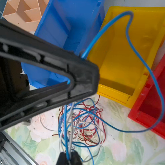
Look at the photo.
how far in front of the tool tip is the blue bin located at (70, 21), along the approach The along-axis distance from the fingertips to the blue bin located at (70, 21) works out to 35 cm.
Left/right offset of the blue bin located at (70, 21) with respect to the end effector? The side offset from the fingertips to the blue bin located at (70, 21) works out to 1 cm right.
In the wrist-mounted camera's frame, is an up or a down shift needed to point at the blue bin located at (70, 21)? To face the blue bin located at (70, 21) head-on, the arm should shift in its camera frame up.
